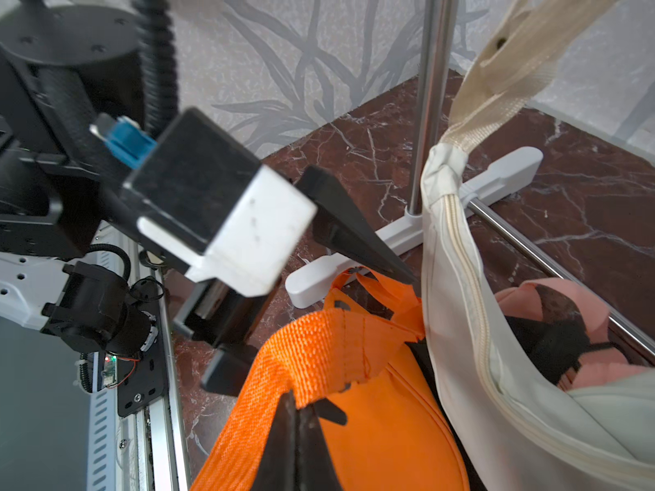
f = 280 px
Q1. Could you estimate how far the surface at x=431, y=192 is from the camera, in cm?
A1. 21.9

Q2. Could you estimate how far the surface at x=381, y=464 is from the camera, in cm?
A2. 25.1

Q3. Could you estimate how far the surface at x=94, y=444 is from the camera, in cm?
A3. 32.5

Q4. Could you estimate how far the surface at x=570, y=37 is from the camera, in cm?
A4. 14.4

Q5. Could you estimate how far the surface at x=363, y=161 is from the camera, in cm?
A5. 52.8

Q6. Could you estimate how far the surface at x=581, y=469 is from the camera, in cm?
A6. 15.0

